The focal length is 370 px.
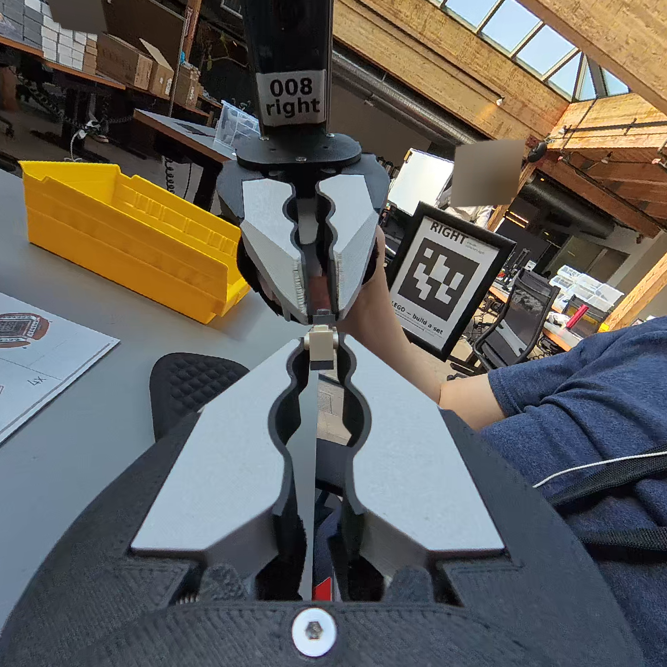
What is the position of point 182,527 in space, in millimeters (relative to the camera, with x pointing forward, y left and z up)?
(64, 27, -35)

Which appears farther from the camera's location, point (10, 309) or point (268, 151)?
point (10, 309)

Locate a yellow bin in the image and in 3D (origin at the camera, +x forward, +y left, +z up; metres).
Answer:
(131, 236), at (0.506, 0.268, 0.125)

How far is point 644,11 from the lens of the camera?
12.365ft

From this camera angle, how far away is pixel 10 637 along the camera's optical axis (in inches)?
1.89

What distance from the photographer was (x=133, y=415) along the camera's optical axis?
34.7 centimetres

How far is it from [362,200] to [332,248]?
0.046 m

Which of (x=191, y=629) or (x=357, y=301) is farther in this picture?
(x=357, y=301)

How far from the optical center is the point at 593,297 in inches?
188.73

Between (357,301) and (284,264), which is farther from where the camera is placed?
(357,301)

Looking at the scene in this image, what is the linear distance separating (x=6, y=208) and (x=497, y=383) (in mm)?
729

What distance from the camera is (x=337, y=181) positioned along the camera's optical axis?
0.677ft

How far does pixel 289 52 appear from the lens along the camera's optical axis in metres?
0.212

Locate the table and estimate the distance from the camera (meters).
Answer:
(26, 553), 0.214 meters

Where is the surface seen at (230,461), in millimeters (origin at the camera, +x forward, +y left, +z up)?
(78, 22, -28)

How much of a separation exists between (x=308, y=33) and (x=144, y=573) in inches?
9.57

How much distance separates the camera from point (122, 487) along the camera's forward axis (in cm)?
7.2

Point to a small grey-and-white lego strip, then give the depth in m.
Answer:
(321, 347), 0.127 m

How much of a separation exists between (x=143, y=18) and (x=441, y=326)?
16.759 ft

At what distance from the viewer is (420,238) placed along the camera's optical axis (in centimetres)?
95.2
